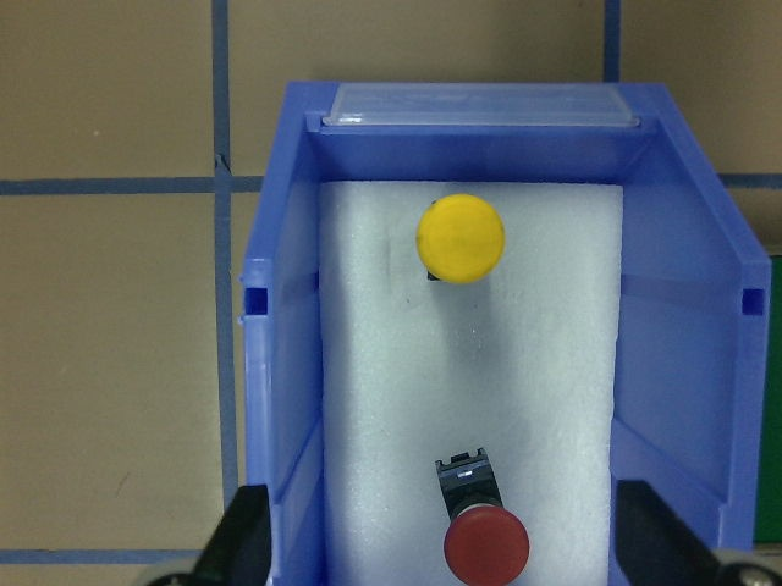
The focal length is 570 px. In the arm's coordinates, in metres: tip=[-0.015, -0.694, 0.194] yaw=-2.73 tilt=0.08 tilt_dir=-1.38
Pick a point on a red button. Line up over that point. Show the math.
Red button: at (486, 542)
Where the gripper would land: (413, 386)
Offset right in the picture ≈ 0.029 m
Offset up in the picture ≈ -0.057 m
Picture right, in the arm's axes = (cos(yaw), sin(yaw)) = (cos(-2.73), sin(-2.73)) = (-0.916, -0.400)
Picture up, in the arm's axes = (-sin(yaw), cos(yaw)) = (0.400, -0.916)
Move = offset right * picture right + offset up * picture up = 0.029 * (-0.916, -0.400) + (-0.057) * (0.400, -0.916) = (-0.049, 0.041) m
New position = tip + move = (-0.015, -0.694) + (-0.049, 0.041) = (-0.064, -0.653) m
Length of the move = sqrt((-0.049)^2 + 0.041^2) = 0.064 m
Lined up before the move (within 0.02 m)? 0.064 >= 0.02, so no
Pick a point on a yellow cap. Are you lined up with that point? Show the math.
Yellow cap: at (460, 238)
Where the gripper would land: (413, 386)
Offset right in the picture ≈ 0.018 m
Offset up in the picture ≈ 0.078 m
Picture right, in the arm's axes = (cos(yaw), sin(yaw)) = (cos(-2.73), sin(-2.73)) = (-0.916, -0.400)
Picture up, in the arm's axes = (-sin(yaw), cos(yaw)) = (0.400, -0.916)
Move = offset right * picture right + offset up * picture up = 0.018 * (-0.916, -0.400) + 0.078 * (0.400, -0.916) = (0.015, -0.079) m
New position = tip + move = (-0.015, -0.694) + (0.015, -0.079) = (0.000, -0.773) m
Length of the move = sqrt(0.015^2 + (-0.079)^2) = 0.080 m
Lined up (within 0.02 m)? 0.080 >= 0.02, so no
